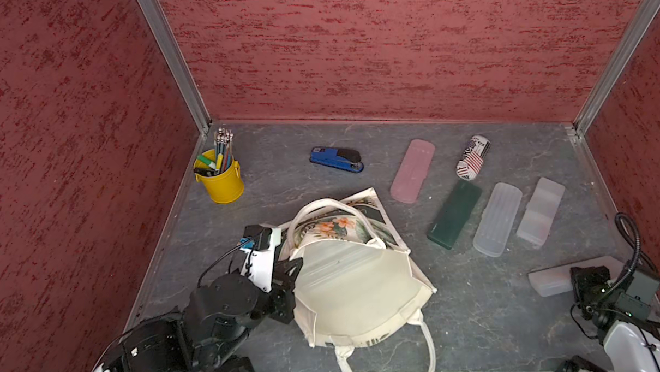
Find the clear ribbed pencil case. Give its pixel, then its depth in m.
(498, 216), 1.017 m
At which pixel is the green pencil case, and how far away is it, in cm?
(456, 212), 103.3 cm
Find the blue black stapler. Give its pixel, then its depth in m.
(340, 157), 1.099 m
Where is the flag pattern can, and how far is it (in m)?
(467, 167), 1.088 m
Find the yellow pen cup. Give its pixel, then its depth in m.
(216, 166), 0.987 m
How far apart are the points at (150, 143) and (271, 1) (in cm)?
46.2
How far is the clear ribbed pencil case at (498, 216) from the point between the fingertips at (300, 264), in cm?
56.6
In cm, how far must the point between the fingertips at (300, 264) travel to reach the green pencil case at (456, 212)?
49.9
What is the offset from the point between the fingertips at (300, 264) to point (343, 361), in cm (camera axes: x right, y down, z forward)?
7.1, 18.3, 3.6
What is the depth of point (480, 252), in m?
0.961
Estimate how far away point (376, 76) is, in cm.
112.3
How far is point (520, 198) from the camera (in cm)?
105.0
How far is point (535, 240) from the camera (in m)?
0.971
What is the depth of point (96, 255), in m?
0.790
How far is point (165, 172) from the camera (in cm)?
106.5
